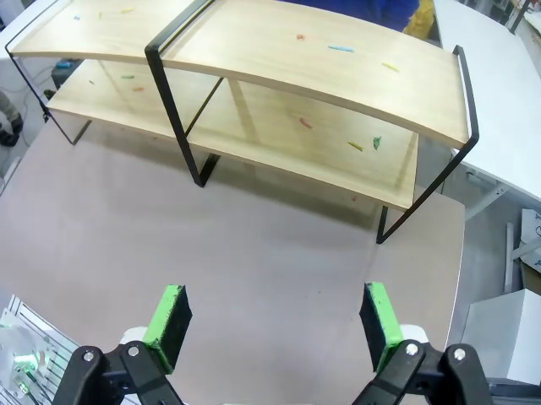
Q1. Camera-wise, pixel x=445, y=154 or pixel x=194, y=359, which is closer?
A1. Pixel x=194, y=359

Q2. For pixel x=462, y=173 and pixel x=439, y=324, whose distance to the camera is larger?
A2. Pixel x=462, y=173

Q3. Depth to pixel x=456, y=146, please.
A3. 30.8 centimetres

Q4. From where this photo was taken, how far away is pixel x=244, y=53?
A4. 34.5 centimetres

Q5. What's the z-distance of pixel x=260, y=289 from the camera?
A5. 56.8 centimetres

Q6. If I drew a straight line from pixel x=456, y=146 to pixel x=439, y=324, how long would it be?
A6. 40.8 centimetres

